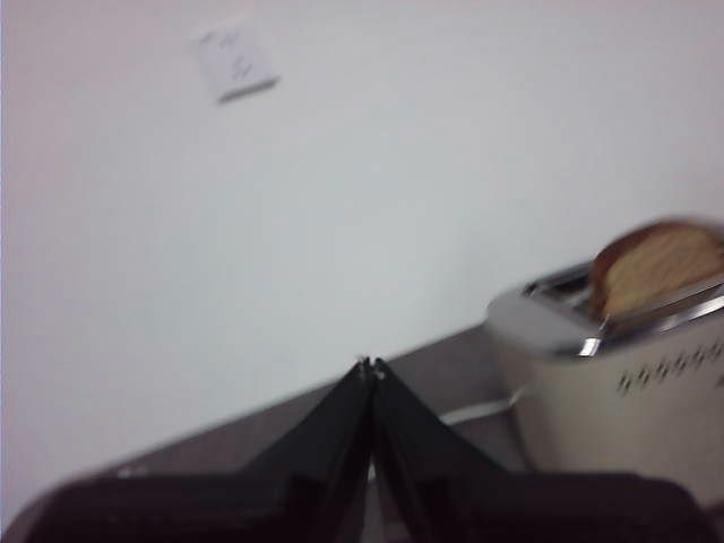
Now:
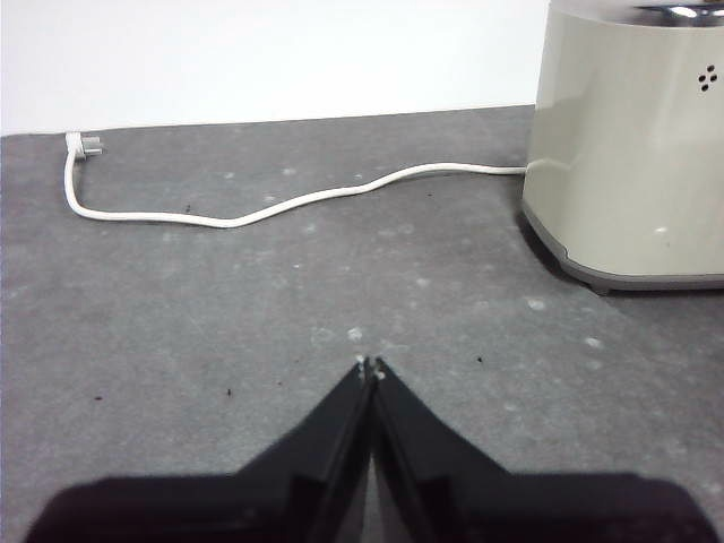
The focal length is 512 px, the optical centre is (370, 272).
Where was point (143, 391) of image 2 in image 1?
out of view
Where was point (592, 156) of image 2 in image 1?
[565, 442]
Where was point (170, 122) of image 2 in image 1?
[199, 430]
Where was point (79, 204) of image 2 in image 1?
out of view
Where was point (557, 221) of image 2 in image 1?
hidden
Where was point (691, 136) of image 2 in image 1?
[632, 421]
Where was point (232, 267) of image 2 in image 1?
out of view
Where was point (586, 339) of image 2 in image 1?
out of view
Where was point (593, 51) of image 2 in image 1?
[532, 371]
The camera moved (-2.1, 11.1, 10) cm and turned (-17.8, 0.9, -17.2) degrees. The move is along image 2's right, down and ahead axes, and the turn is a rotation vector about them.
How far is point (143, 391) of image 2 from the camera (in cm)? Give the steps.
In image 1: out of view, so can't triangulate
Depth ≈ 28.9 cm
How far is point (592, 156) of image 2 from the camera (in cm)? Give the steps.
In image 1: (565, 442)
Lens distortion: small
Corrected for the turn = (565, 442) rotated by (17.8, -0.9, 17.2) degrees = (512, 323)
Disparity in y = 323 − 156 = 167 px
Pixels from centre = 323 − 272 = 51 px
Depth = (focal length × move down − pixels from centre × move ahead) ÷ disparity = (512 × 11.1 − 51 × 10) ÷ 167 = (5683.2 − 510) ÷ 167 = 5173.2 ÷ 167 = 31.0 cm
